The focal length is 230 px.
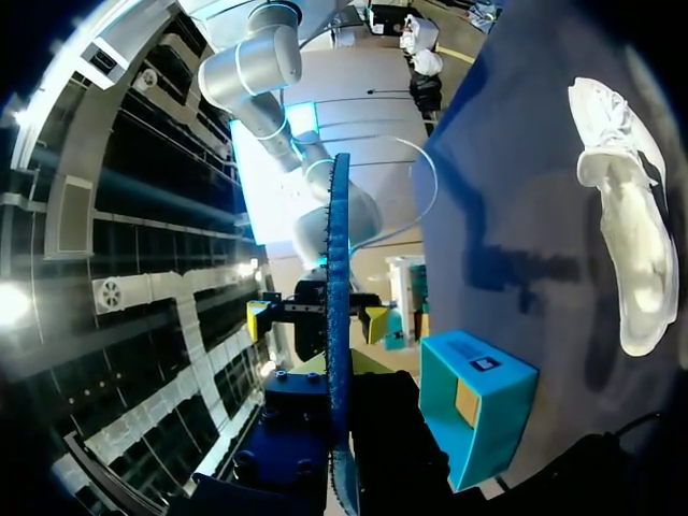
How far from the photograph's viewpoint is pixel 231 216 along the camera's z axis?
5.391 meters

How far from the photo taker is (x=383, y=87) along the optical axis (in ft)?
6.176

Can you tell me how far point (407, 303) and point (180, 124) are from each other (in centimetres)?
550.0

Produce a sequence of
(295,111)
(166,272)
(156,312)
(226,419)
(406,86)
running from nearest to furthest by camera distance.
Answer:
(295,111) → (406,86) → (156,312) → (166,272) → (226,419)

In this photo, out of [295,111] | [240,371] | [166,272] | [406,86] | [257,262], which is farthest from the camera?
[257,262]

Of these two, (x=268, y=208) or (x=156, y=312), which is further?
(x=156, y=312)

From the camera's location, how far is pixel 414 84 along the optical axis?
1.690 meters

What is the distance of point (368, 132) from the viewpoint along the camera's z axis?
2000 mm

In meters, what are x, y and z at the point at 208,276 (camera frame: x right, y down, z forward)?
(-3.071, 0.301, 4.580)

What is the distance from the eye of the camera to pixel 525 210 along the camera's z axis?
30.4 cm

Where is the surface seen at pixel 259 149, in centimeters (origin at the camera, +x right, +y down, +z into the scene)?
(-59.6, -82.5, 142.7)

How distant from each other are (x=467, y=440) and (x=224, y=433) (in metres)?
5.822

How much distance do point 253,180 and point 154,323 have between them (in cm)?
352.0

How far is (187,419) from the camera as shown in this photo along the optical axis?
2.977 meters

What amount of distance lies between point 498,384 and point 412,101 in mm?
2584

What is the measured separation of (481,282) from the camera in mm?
499

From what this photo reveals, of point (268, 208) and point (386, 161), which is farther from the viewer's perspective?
point (386, 161)

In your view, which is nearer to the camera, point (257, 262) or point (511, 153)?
point (511, 153)

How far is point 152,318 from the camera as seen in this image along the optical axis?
2942mm

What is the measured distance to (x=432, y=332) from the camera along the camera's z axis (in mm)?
897

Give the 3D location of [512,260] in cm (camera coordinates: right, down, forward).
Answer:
(34.3, -0.6, 36.5)

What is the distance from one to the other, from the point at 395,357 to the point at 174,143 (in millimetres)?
5557

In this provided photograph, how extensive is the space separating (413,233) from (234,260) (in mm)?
4968
